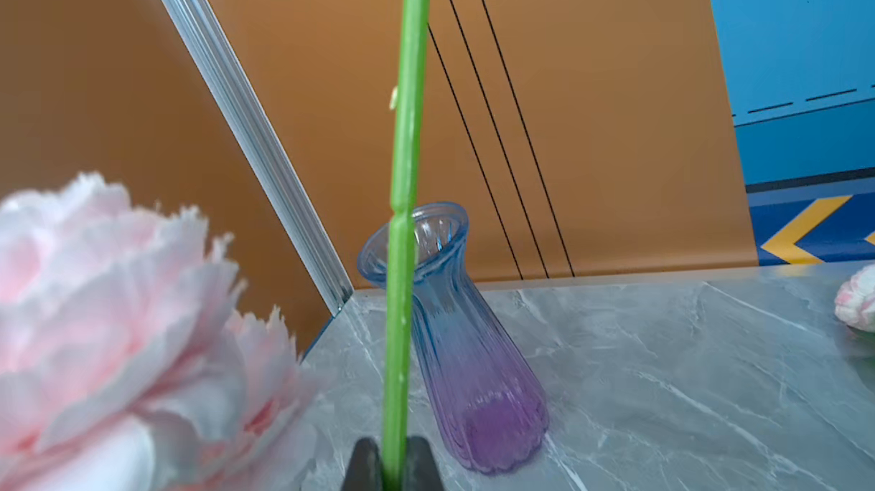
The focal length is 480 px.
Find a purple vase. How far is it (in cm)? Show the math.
Location: (487, 398)
Edge pixels: (426, 205), (510, 470)
Span in the image = √((510 − 426)² + (470 − 205)²) = 278 px
Actual span ≈ 23.3 cm
Distance = focal length × actual span / span in the image = 480 × 23.3 / 278 = 40.2 cm
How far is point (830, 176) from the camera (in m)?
0.469
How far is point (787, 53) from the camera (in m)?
0.440
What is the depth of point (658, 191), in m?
0.552
